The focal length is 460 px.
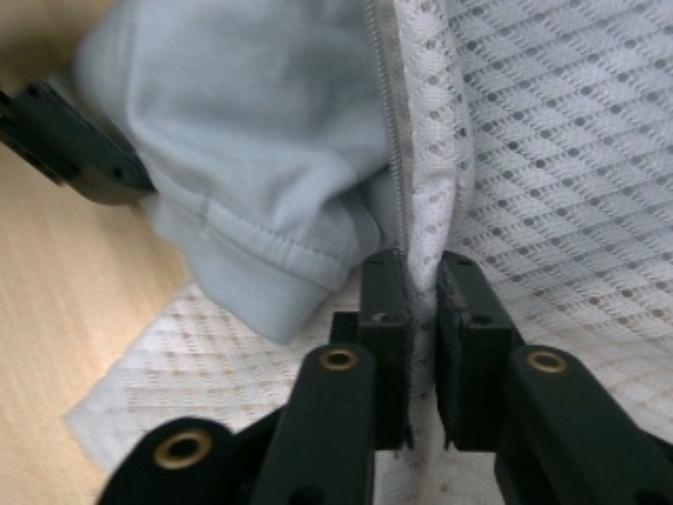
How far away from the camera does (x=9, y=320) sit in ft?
0.487

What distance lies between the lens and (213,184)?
10.4cm

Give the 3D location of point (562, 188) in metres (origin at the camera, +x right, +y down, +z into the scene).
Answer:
(0.056, -0.016, 0.109)

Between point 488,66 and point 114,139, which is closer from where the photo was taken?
point 488,66

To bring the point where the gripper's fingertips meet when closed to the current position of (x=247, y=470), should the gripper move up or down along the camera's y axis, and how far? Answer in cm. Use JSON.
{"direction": "down", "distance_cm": 1.8}

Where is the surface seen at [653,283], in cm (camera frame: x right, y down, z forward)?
(8.4, 0.8, 11.5)

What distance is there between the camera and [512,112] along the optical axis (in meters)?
0.108

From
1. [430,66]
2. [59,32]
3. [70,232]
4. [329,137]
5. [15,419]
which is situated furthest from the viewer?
[59,32]

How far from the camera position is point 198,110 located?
10.7 cm

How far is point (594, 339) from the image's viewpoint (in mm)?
121

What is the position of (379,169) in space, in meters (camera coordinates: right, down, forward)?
(0.011, -0.021, 0.116)

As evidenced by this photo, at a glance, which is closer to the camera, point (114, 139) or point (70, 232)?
point (114, 139)

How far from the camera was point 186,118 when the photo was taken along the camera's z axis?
10.8cm

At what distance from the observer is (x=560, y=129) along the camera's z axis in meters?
0.106

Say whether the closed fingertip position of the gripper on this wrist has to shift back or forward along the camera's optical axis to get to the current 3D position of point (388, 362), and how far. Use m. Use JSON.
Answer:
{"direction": "back", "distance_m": 0.040}

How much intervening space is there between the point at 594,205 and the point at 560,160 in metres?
0.014

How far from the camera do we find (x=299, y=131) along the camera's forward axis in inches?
4.25

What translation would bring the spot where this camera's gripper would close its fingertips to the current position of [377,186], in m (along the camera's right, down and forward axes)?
(-0.006, -0.026, 0.009)

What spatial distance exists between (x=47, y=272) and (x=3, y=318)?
0.018 metres

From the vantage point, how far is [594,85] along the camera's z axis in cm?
10.2

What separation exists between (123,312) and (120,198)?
0.035 meters

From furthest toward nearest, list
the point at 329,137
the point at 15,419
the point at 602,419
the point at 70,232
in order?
the point at 70,232 → the point at 15,419 → the point at 329,137 → the point at 602,419

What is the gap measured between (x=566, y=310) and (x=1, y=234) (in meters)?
0.186

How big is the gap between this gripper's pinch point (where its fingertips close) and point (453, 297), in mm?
33

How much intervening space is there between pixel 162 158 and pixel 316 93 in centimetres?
3.8

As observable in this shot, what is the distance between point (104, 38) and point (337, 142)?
7.4 cm

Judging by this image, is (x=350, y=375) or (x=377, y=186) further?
(x=377, y=186)
